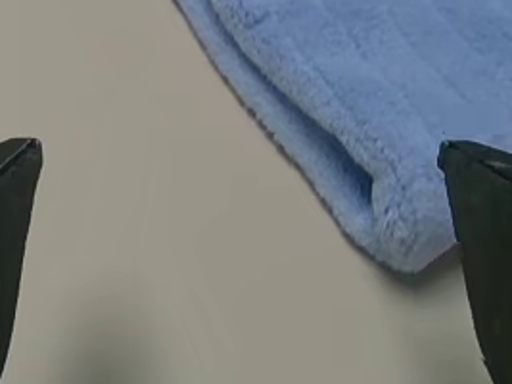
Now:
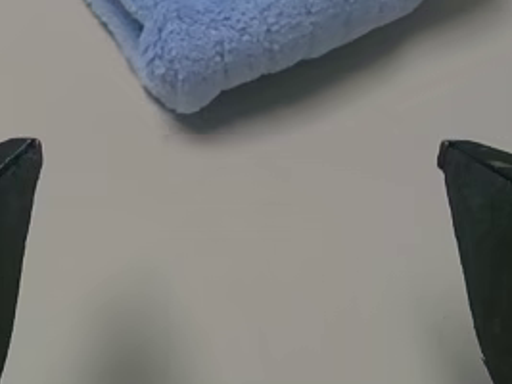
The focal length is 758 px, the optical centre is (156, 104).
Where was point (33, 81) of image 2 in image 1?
[174, 196]
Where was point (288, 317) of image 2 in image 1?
out of view
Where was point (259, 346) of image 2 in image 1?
out of view
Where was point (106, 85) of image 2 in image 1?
[252, 202]
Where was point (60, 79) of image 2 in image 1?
[203, 194]
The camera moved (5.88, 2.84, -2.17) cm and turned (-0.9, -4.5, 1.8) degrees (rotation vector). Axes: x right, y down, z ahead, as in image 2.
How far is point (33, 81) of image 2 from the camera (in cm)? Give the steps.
Same point in image 1: (174, 196)
Lens distortion: small
Without the rotation = (174, 196) rotated by (0.9, 4.5, -1.8) degrees = (236, 183)
Disparity in x = 236 - 33 = 203 px
Pixels from centre = 236 - 156 = 80 px
Depth = (focal length * move right - pixels from centre * move ahead) / disparity = (758 * 5.88 - 80 * (-2.17)) / 203 = (4457.04 - (-173.6)) / 203 = 4630.64 / 203 = 22.8 cm
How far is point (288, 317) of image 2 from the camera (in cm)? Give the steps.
Same point in image 1: out of view, so can't triangulate
Depth by eye: about 19.1 cm
